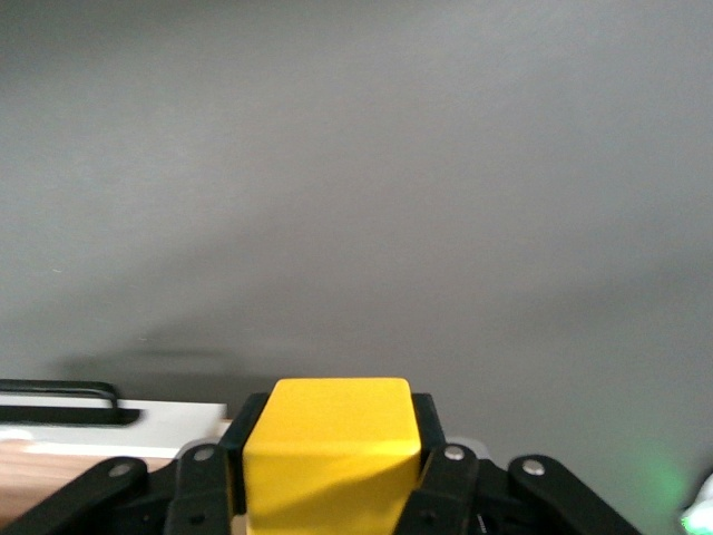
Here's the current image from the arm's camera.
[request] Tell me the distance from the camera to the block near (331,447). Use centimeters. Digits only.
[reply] 11.3
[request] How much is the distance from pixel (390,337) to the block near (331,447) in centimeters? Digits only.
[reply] 42.1
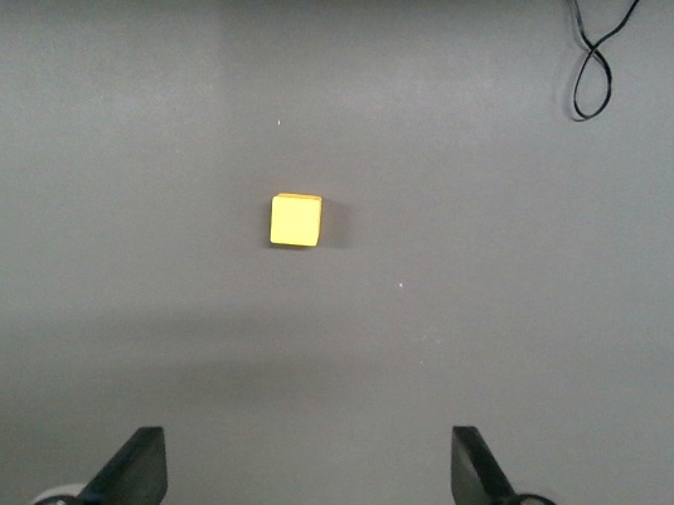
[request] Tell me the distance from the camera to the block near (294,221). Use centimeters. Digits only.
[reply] 53.1
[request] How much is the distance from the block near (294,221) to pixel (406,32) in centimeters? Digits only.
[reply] 23.8
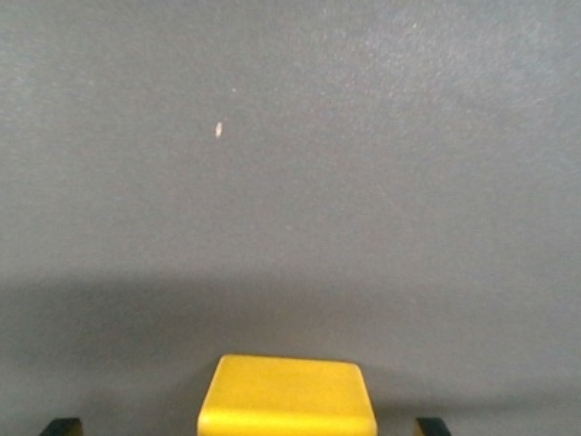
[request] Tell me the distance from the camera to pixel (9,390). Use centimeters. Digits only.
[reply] 19.5
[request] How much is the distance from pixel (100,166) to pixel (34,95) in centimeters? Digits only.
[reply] 3.3
